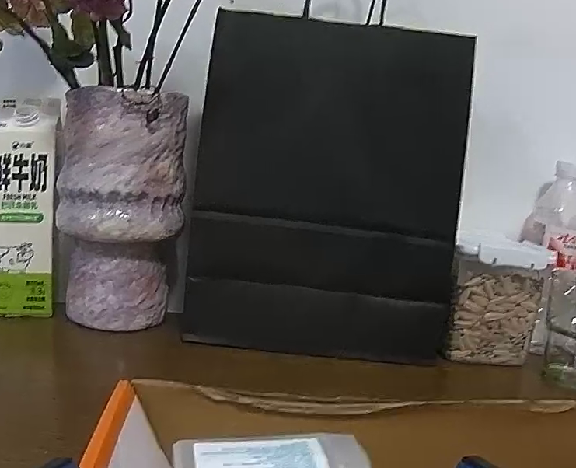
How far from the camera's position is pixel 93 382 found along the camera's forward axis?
444 millimetres

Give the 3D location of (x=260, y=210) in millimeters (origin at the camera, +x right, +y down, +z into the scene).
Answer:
(-26, -23, 554)

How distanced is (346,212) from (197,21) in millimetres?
280

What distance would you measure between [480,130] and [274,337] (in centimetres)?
34.1

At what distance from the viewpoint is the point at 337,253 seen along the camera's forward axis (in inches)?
21.85

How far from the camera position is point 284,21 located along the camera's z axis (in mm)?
540

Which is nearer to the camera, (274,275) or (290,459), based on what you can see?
(290,459)

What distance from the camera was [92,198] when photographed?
0.537m

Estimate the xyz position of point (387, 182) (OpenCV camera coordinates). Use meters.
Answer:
(0.094, -0.050, 0.548)

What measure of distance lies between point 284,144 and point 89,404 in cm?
29.4

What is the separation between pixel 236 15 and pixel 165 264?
0.264 m

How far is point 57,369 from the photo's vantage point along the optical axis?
18.05 inches

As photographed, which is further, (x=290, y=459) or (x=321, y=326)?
(x=321, y=326)

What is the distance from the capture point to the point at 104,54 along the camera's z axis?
1.718ft

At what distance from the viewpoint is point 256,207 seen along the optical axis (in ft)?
1.817

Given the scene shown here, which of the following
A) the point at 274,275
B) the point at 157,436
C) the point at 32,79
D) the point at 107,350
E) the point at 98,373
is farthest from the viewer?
the point at 32,79

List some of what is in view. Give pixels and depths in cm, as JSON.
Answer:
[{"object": "black paper bag", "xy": [328, 203], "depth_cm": 55.2}, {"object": "milk carton", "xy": [22, 211], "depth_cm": 56.4}, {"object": "open cardboard box", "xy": [390, 430], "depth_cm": 29.7}]

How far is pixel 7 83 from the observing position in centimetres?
64.1
